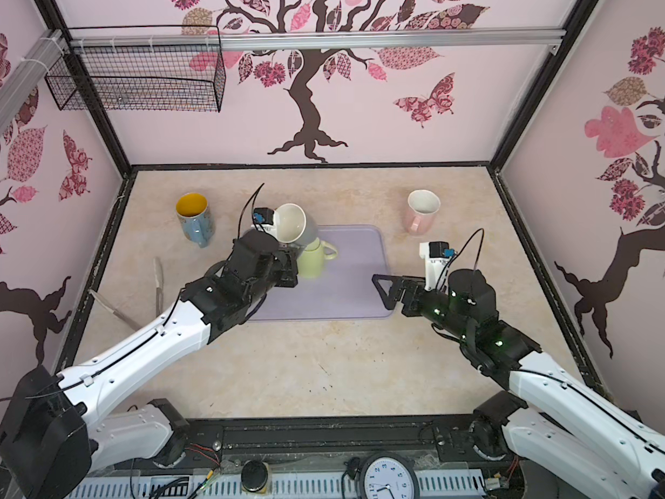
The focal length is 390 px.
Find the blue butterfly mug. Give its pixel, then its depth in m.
(196, 220), 0.984 m
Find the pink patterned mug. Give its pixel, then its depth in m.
(419, 215), 0.987 m
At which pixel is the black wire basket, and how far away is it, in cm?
(144, 68), 96.4 cm
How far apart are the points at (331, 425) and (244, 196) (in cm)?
64.4
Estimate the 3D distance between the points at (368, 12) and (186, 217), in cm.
66.0
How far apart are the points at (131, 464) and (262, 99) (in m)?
0.89
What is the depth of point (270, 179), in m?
1.22
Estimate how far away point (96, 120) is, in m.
1.09
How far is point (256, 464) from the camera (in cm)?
65.2
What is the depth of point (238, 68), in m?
1.03
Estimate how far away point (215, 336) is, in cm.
56.9
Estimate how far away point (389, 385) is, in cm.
83.1
